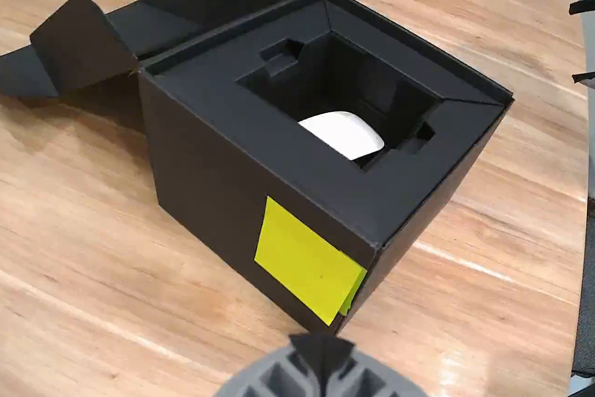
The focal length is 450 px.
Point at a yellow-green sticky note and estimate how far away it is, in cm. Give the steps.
Position in the image: (321, 274)
Endpoints: (260, 232), (351, 301)
Size in pixels = sqrt((351 - 260)**2 + (301 - 232)**2) = 114 px
Actual size ~ 8.3 cm
Distance = focal length * actual size / size in pixels = 450 * 8.3 / 114 = 32.8 cm
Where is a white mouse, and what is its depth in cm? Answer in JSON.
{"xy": [338, 128], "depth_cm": 39.7}
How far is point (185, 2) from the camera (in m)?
0.571
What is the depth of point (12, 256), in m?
0.363
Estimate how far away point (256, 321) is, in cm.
37.6
